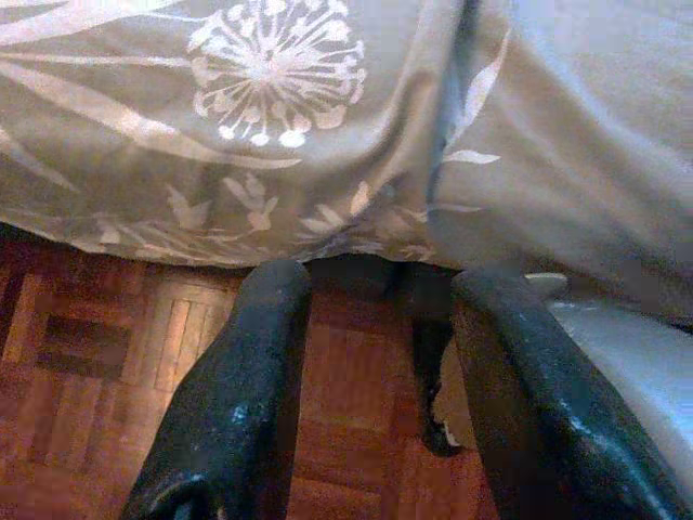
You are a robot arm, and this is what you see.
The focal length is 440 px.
The wooden parquet floor at (99, 359) closer than 100 cm to the lens? Answer yes or no.
Answer: yes
Compute the depth of the spot at pixel (259, 61) in camera coordinates.
Answer: ~16.9 cm
Range to the spot at pixel (182, 196)?
Answer: ~20.9 cm
i need the depth for the spot at pixel (500, 52)
Answer: ~16.2 cm
